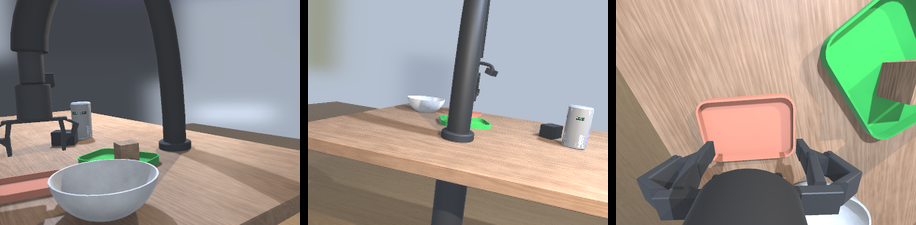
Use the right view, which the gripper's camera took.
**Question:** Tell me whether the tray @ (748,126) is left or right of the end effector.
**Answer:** left

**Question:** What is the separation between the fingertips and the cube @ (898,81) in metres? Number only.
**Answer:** 0.18

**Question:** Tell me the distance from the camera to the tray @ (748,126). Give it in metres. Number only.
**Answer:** 0.20

